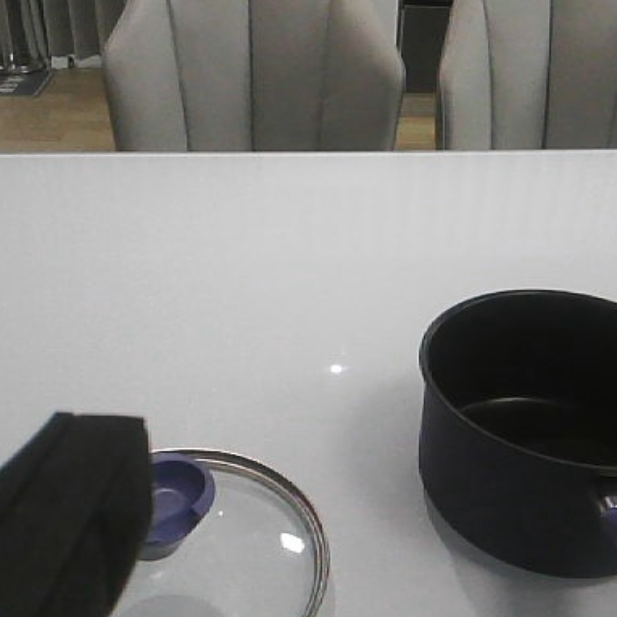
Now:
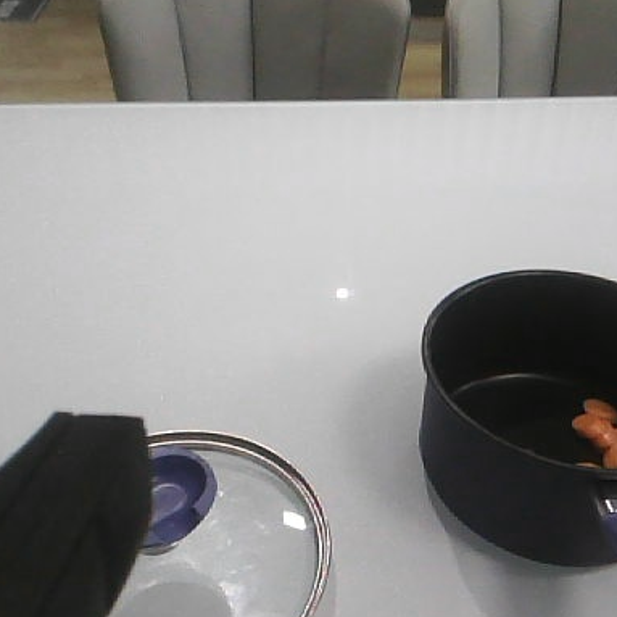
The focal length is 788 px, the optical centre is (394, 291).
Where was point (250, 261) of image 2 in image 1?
[249, 294]
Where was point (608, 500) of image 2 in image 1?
[607, 497]
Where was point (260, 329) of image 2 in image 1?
[258, 356]
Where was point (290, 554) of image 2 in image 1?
[288, 566]
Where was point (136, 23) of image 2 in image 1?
[139, 85]
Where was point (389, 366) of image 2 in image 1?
[387, 392]
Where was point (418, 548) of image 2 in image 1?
[417, 561]
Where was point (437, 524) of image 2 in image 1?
[436, 538]
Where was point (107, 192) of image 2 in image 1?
[109, 231]
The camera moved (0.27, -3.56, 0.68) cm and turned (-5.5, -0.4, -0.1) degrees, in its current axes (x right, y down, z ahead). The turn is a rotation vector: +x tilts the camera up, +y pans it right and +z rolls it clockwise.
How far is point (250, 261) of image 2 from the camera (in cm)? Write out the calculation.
Match in image 1: (249, 294)
Lens distortion: small
Without the rotation = (249, 294) rotated by (5.5, 0.4, 0.1) degrees = (254, 218)
Parallax in y = 218 - 261 = -43 px
Pixels from centre = 218 - 291 = -73 px
Depth = (focal length * move down - pixels from centre * move ahead) / parallax = (788 * (-3.56) - (-73) * 0.68) / (-43) = (-2805.28 - (-49.64)) / (-43) = -2755.64 / (-43) = 64.1 cm
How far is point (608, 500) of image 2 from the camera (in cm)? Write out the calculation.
Match in image 1: (607, 497)
Lens distortion: small
Without the rotation = (607, 497) rotated by (5.5, 0.4, 0.1) degrees = (608, 419)
Parallax in y = 419 - 500 = -81 px
Pixels from centre = 419 - 291 = 128 px
Depth = (focal length * move down - pixels from centre * move ahead) / parallax = (788 * (-3.56) - 128 * 0.68) / (-81) = (-2805.28 - 87.04) / (-81) = -2892.32 / (-81) = 35.7 cm
